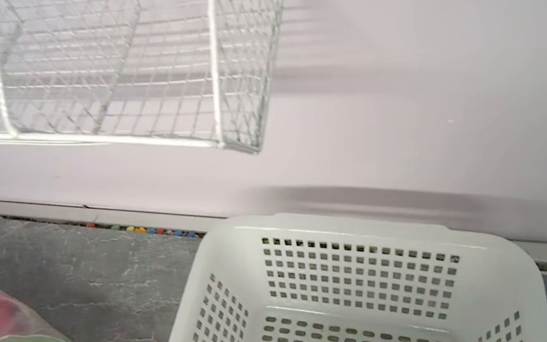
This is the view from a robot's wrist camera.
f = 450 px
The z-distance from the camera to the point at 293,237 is 38.5 cm.
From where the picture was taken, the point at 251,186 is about 49.4 cm away.
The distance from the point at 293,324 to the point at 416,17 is 27.1 cm.
